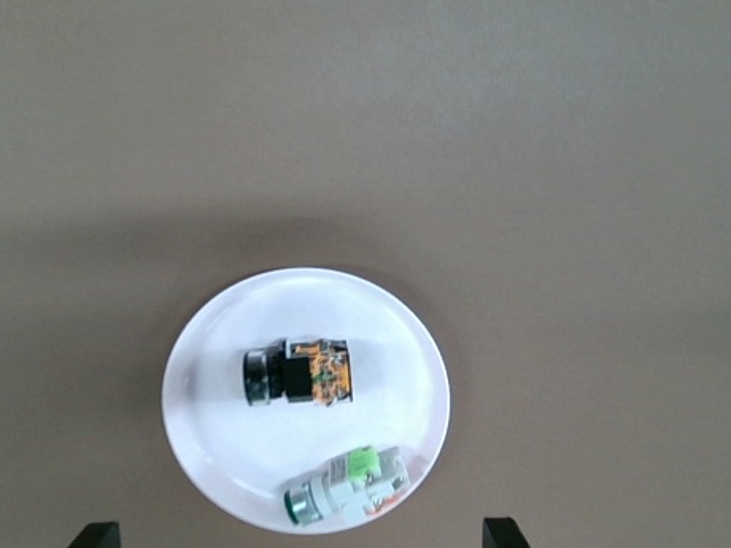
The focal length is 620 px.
Q: From point 603,8, how far is point 112,345? I need it in m. Tell me briefly.
A: Just about 0.363 m.
Q: Camera distance of point 112,345? I need it in m. Answer in a sentence.
A: It's 0.393 m away.
Q: What depth would a depth sensor at the camera report for point 118,18? I need it in m. Tell me briefly.
A: Estimated at 0.354 m.
Q: How far is point 603,8 from me, looking through this camera? I need it in m. Answer in a sentence.
A: I'd estimate 0.366 m.
